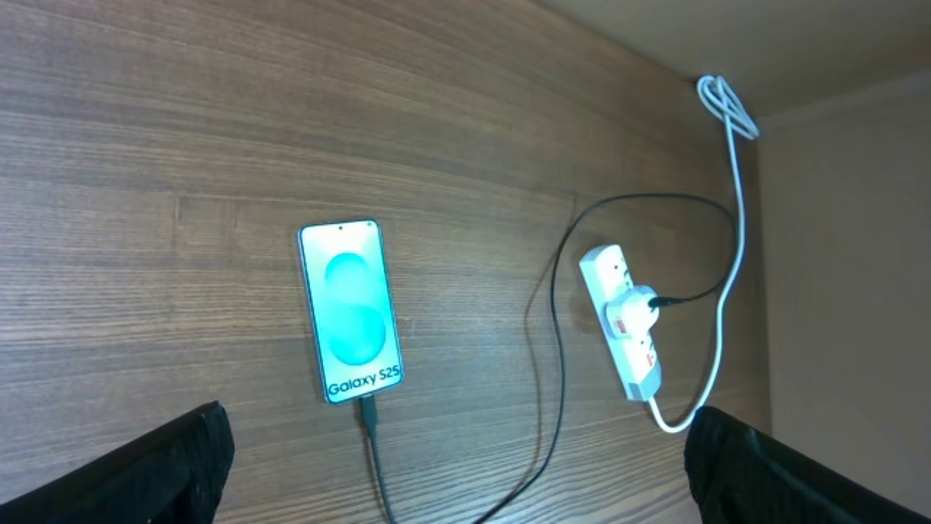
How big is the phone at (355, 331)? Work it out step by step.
Real span ≈ 14.2 cm
Edges: (336, 223), (366, 393)
Span in pixels = √((366 - 336)² + (393 - 223)²) = 173 px
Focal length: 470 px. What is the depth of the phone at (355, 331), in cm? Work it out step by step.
Depth = focal length × real span / span in pixels = 470 × 14.2 / 173 = 38.6 cm
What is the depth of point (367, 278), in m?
0.395
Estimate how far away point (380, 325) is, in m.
0.399
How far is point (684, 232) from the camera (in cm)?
71.0
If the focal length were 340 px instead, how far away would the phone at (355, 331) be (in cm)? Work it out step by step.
Depth = focal length × real span / span in pixels = 340 × 14.2 / 173 = 27.9 cm
